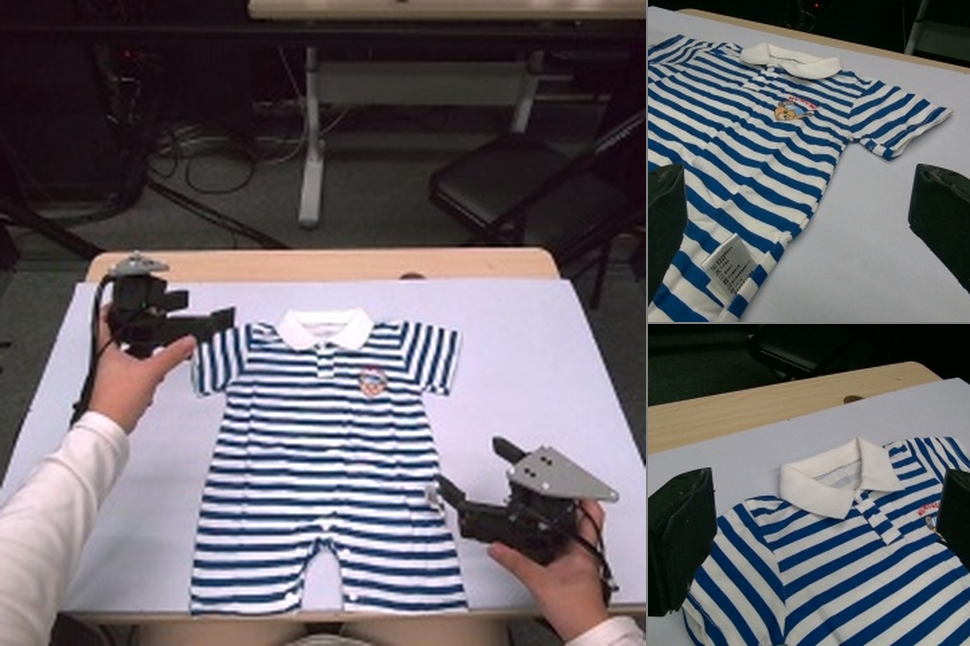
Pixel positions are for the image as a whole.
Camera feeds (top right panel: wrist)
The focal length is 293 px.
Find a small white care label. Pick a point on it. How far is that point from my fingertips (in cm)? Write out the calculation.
Where the fingertips would meet: pixel (795, 177), depth: about 11.2 cm
Small white care label: pixel (730, 266), depth: about 15.2 cm
Ahead = object depth - fingertip depth = 15.2 - 11.2 = 4.0 cm
Right of the fingertips: about -3.1 cm
Down from the fingertips: about 4.9 cm
Distance = sqrt(ahead^2 + right^2 + down^2) = sqrt(4.0^2 + (-3.1)^2 + 4.9^2) = 7.0 cm
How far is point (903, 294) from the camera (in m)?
0.158
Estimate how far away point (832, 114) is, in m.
0.290
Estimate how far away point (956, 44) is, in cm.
141.1
